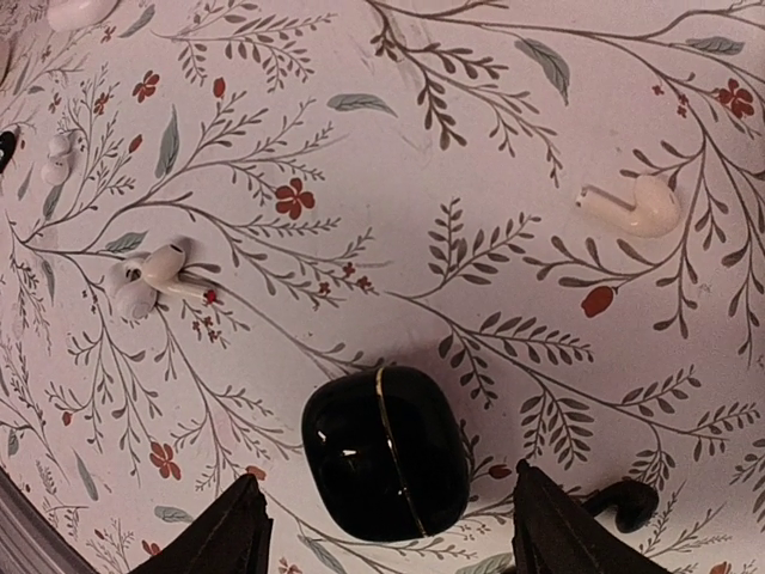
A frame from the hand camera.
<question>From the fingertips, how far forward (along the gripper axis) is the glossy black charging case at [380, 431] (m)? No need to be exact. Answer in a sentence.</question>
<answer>In the gripper's forward direction, the gap from the tips to the glossy black charging case at [380, 431] measures 0.01 meters.</answer>
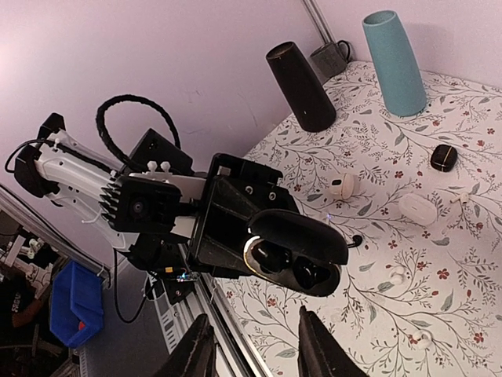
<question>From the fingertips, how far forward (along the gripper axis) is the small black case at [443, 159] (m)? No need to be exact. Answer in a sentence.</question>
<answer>In the gripper's forward direction, the gap from the tips to the small black case at [443, 159] measures 0.29 meters.</answer>
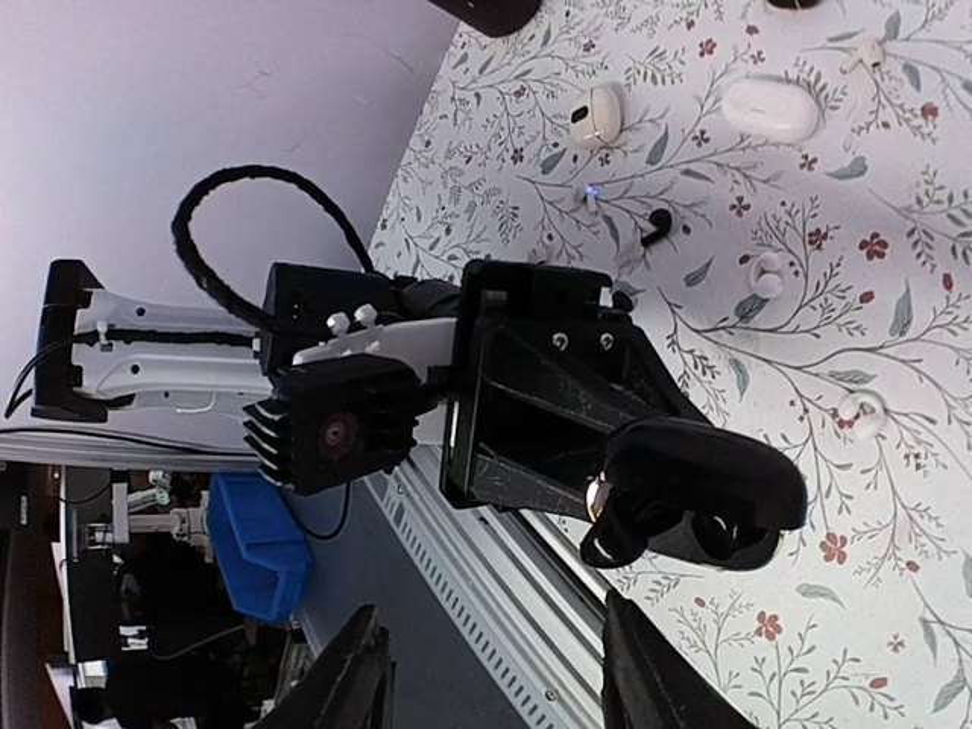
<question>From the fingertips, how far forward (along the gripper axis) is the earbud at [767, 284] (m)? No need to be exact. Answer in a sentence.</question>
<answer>In the gripper's forward direction, the gap from the tips to the earbud at [767, 284] measures 0.20 meters.</answer>
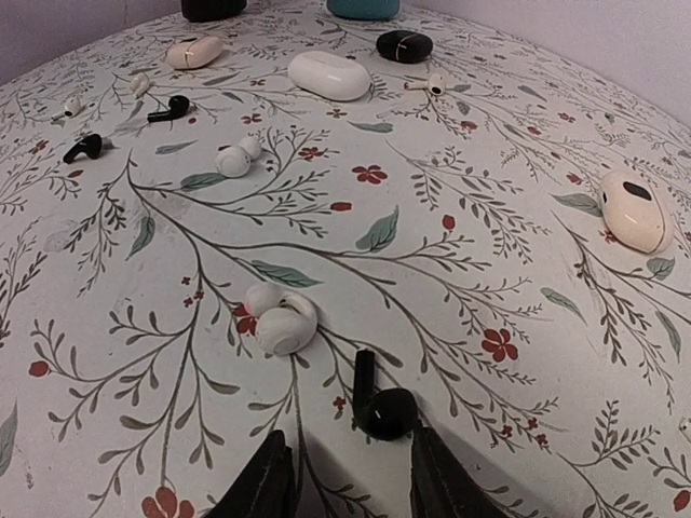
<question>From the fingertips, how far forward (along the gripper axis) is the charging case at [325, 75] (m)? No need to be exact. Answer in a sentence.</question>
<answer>In the gripper's forward direction, the gap from the tips to the charging case at [325, 75] measures 0.19 meters.</answer>
